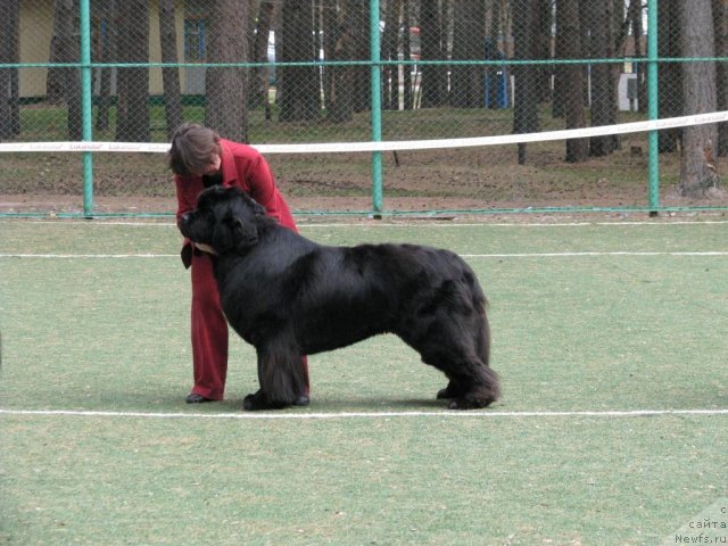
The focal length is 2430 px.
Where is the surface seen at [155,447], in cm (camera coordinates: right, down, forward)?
(-94, 79, 1098)

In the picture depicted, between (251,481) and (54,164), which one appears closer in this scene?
(251,481)

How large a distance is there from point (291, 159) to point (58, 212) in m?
13.0

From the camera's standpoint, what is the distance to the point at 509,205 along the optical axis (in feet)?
108

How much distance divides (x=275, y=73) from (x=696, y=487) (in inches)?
2396

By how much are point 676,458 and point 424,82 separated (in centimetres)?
5452

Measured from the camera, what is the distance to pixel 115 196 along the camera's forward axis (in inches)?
1366

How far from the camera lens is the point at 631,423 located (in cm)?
1170

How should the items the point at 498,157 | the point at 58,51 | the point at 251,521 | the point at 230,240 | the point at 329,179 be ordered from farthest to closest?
the point at 58,51
the point at 498,157
the point at 329,179
the point at 230,240
the point at 251,521

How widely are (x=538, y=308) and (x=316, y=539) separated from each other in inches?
389

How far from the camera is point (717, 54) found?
45.2m

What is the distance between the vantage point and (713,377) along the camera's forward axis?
13.8 metres

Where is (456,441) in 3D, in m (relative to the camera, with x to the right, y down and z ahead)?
(0.42, 0.77, 11.09)

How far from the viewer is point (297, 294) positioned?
39.8 ft

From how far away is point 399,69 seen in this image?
73741mm

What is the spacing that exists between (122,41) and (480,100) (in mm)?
22872

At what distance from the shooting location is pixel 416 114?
180 feet

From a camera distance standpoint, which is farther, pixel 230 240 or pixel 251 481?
pixel 230 240

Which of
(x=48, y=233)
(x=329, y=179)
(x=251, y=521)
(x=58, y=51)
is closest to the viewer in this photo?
(x=251, y=521)

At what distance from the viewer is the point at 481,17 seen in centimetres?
6298

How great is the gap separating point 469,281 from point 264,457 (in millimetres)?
2080

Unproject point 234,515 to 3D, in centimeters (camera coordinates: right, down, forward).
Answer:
(-48, 90, 904)

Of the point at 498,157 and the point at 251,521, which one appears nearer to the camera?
the point at 251,521
